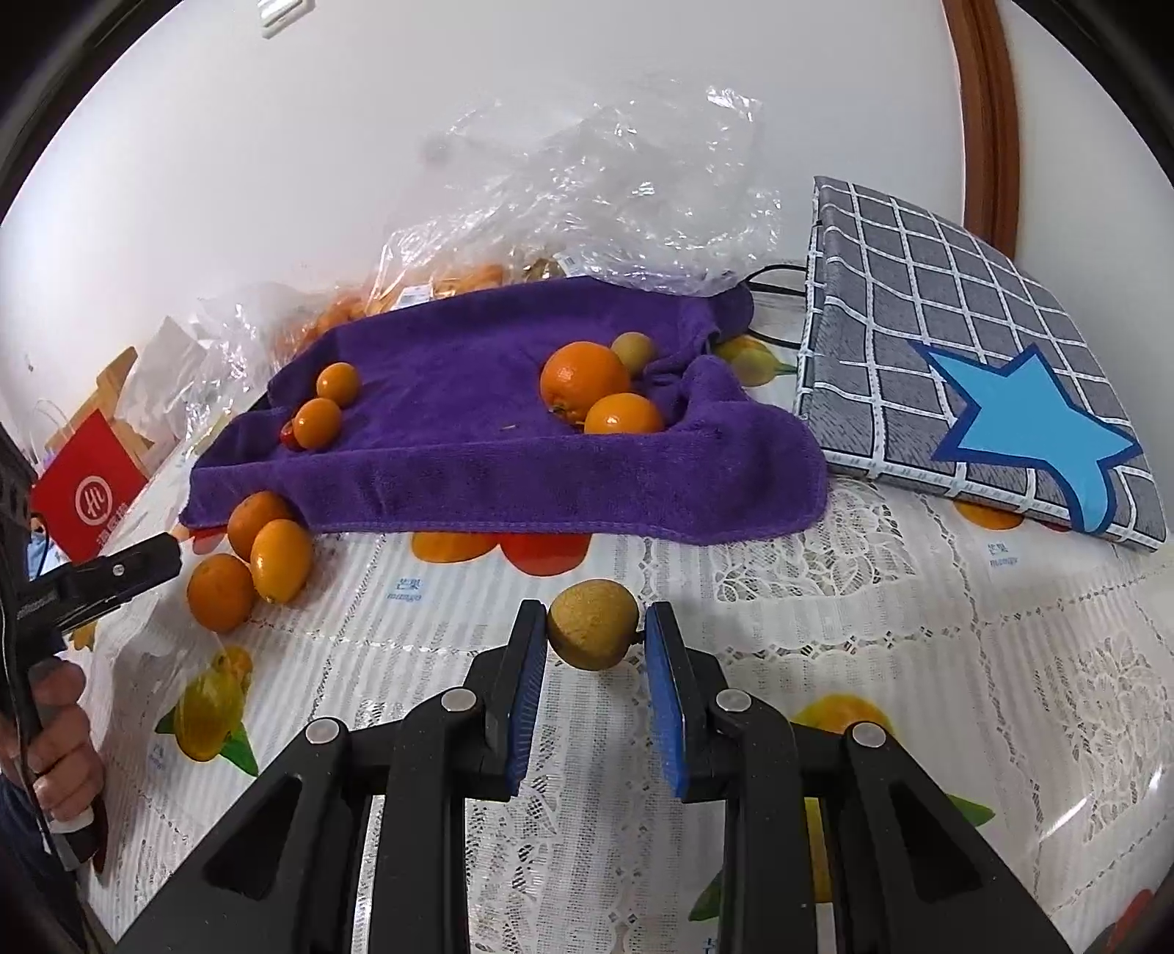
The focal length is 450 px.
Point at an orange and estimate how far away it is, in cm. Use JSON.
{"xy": [580, 372], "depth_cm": 20.0}
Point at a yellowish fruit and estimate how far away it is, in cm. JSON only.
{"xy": [593, 617], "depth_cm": 11.0}
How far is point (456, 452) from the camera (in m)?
0.172
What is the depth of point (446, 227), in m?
0.398
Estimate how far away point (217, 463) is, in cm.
23.7
